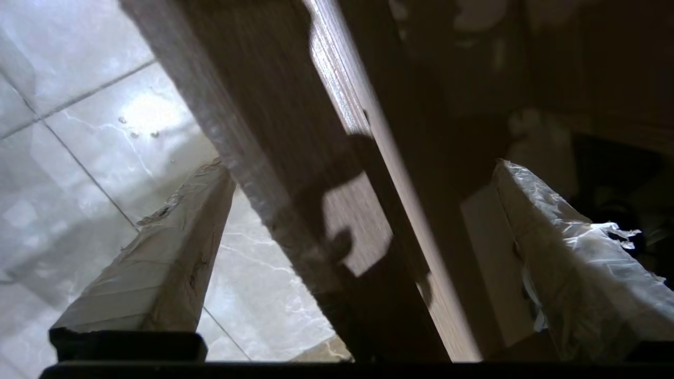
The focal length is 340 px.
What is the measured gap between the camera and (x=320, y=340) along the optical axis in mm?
630

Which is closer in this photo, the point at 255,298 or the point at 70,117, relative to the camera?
the point at 70,117

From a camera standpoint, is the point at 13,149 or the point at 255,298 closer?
the point at 13,149

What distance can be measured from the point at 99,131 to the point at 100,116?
0.020 meters

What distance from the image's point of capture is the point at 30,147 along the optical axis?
16.90 inches

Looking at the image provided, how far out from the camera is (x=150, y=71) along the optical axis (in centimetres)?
42.6

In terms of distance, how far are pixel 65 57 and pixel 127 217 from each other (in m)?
0.216

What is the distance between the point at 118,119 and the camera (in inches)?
17.23

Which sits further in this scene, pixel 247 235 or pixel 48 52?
pixel 247 235

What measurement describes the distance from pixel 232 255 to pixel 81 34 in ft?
1.140

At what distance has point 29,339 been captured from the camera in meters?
0.526

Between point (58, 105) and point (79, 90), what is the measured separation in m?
0.032

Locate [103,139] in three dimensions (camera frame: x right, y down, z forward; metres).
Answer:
(-0.311, -0.068, 0.443)

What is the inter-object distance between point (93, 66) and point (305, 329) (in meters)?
0.512

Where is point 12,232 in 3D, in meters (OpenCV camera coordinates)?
(-0.452, 0.056, 0.463)

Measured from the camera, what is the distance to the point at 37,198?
1.484ft

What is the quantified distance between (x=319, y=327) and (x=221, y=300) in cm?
18.5

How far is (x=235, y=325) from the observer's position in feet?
1.915

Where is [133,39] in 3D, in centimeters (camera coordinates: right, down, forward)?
(-25.5, -18.7, 41.4)

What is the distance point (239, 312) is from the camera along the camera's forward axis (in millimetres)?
576

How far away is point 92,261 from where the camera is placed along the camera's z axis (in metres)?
0.498
